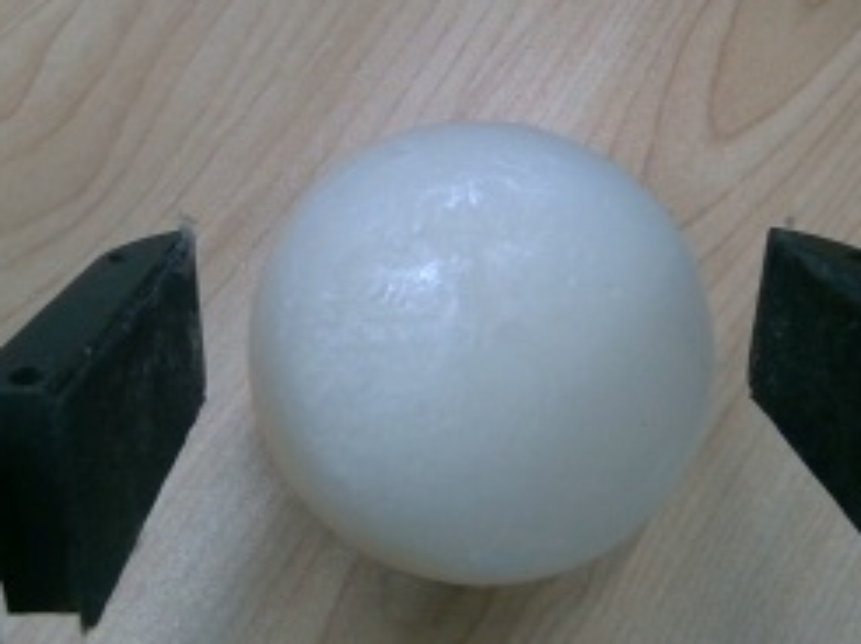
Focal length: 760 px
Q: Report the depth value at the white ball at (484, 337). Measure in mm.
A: approximately 99 millimeters
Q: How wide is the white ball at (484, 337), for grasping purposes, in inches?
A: approximately 2.4 inches
